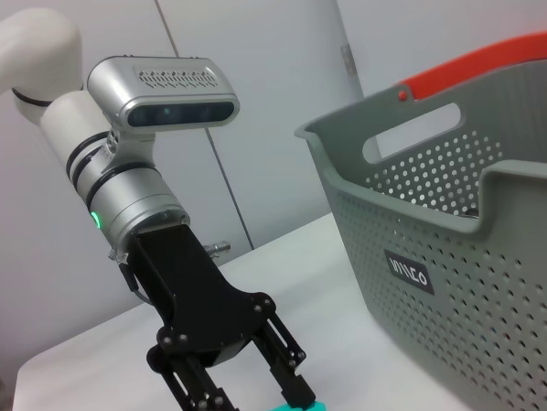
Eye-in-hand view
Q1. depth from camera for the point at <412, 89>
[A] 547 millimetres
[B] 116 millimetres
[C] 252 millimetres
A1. A

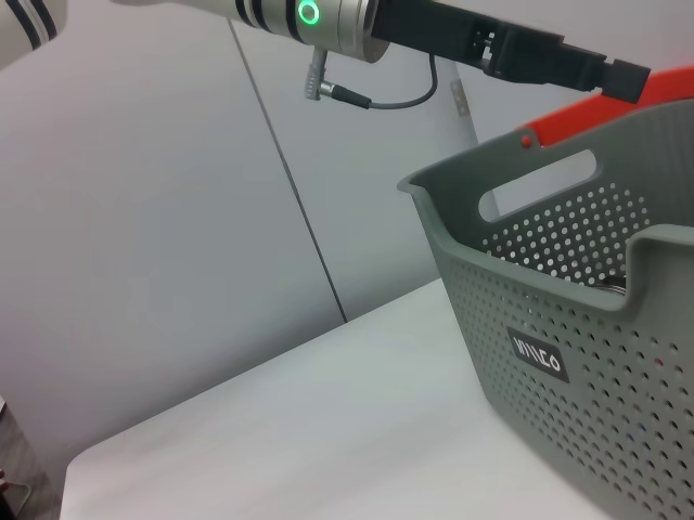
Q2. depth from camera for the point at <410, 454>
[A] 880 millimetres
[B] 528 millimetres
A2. B

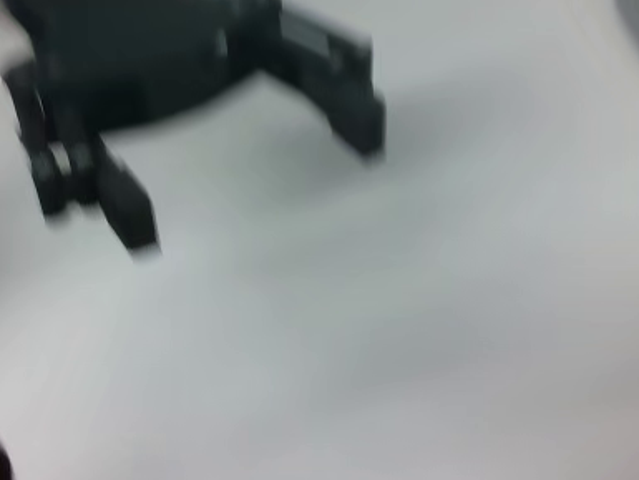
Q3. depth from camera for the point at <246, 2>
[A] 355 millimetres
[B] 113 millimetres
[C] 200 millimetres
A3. A

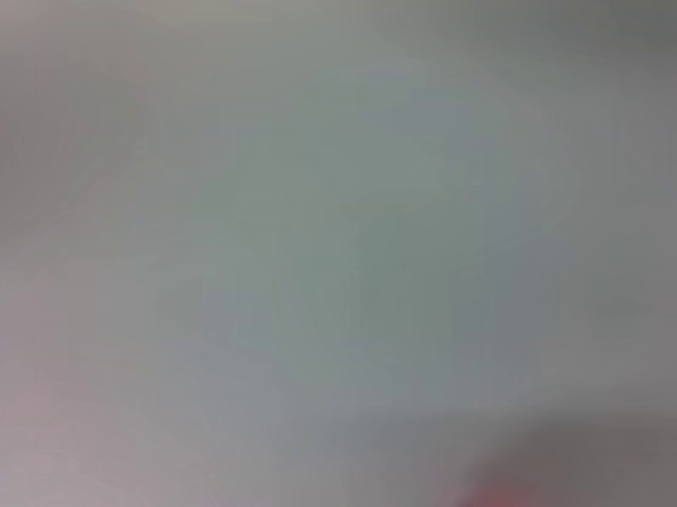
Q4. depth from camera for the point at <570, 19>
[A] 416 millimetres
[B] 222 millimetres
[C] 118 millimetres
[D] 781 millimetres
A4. B

